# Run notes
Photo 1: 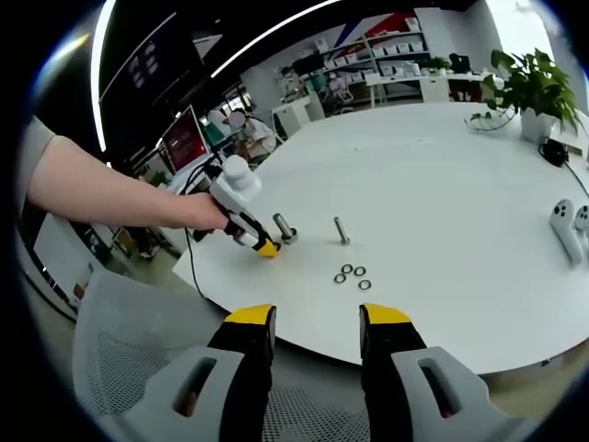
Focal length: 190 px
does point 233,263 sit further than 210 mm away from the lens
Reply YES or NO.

YES.

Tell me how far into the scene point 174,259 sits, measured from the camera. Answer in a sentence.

The z-distance from the camera to point 174,259 is 2208 mm.

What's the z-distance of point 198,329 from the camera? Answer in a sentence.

Measured from the camera, point 198,329 is 319 mm away.

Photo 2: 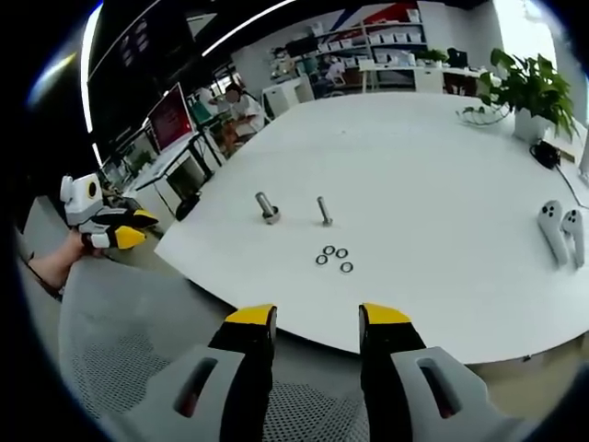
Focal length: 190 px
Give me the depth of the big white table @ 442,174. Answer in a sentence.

The camera is separated from the big white table @ 442,174 by 339 mm.

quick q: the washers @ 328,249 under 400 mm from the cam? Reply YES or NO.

YES.

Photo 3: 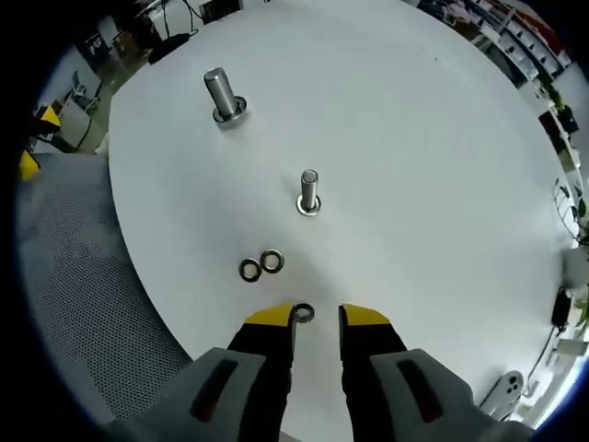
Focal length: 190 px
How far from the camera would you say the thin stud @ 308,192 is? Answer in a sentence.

The depth of the thin stud @ 308,192 is 123 mm.

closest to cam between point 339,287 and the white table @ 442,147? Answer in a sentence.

Depth-wise, of point 339,287 and the white table @ 442,147, the nearer is point 339,287.

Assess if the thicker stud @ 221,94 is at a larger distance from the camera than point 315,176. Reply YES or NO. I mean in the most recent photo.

YES.

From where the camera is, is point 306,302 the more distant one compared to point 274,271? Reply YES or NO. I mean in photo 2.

NO.

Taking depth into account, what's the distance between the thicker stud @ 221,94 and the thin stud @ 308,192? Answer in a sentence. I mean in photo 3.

The distance of the thicker stud @ 221,94 from the thin stud @ 308,192 is about 123 mm.

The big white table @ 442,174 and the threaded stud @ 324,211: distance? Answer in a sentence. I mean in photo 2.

The estimated distance from the threaded stud @ 324,211 to the big white table @ 442,174 is 271 mm.

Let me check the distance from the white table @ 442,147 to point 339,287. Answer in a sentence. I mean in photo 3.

The 3D distance between the white table @ 442,147 and point 339,287 comes to 200 mm.

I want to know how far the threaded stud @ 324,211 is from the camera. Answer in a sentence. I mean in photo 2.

The distance from the camera to the threaded stud @ 324,211 comes out to 322 mm.

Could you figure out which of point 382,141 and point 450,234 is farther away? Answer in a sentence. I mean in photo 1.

For point 382,141 versus point 450,234, the deeper object is point 382,141.

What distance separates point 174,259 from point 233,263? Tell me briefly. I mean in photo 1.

Straight-line distance, point 174,259 to point 233,263: 2493 mm.

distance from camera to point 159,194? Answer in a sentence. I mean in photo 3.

Relative to the camera, point 159,194 sits at a depth of 163 mm.

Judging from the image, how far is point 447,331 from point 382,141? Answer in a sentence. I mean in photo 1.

The straight-line distance between point 447,331 and point 382,141 is 605 mm.

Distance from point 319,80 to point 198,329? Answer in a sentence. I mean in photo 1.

The distance from point 198,329 to point 319,80 is 4646 mm.

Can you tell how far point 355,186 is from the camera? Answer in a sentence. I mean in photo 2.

Looking through the camera, point 355,186 is about 396 mm away.

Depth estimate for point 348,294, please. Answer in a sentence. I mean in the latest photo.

From where the picture was taken, point 348,294 is about 152 mm away.

